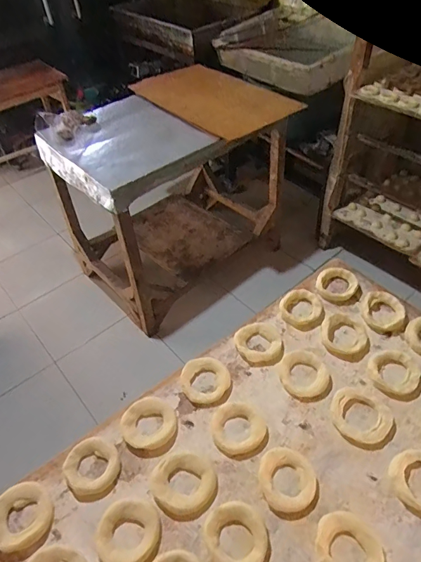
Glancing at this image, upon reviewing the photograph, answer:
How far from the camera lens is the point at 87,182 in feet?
4.685

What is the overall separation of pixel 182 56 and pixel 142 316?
1.583 meters

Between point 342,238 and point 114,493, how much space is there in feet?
6.698

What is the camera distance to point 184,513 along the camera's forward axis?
1.446 ft

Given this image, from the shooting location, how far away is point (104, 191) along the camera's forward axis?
1.368m

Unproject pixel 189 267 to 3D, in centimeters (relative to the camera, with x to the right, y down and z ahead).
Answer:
(-9.3, -5.9, 182.5)

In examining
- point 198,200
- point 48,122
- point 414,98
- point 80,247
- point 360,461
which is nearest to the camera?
point 360,461

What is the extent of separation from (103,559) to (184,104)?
66.02 inches

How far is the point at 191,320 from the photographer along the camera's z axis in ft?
6.254

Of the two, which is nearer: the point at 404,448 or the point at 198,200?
the point at 404,448

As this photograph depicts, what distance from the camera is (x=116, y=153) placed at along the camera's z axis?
1.457 m

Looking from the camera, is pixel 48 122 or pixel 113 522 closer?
pixel 113 522

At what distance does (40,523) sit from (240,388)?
0.898ft

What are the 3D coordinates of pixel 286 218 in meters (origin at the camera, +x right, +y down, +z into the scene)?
(0.397, -0.325, 2.106)

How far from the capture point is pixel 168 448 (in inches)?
19.64

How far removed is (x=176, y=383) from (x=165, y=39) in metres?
2.281

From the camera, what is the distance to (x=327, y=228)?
1995 mm

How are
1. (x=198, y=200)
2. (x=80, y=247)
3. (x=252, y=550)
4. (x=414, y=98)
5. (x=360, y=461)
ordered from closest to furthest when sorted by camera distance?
1. (x=252, y=550)
2. (x=360, y=461)
3. (x=414, y=98)
4. (x=80, y=247)
5. (x=198, y=200)

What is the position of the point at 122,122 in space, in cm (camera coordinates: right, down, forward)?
(-36.5, -66.0, 168.3)

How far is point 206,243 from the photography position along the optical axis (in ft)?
6.511

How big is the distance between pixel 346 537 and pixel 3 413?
1.492 m

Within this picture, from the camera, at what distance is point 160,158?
5.062 feet

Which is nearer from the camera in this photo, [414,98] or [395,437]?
[395,437]
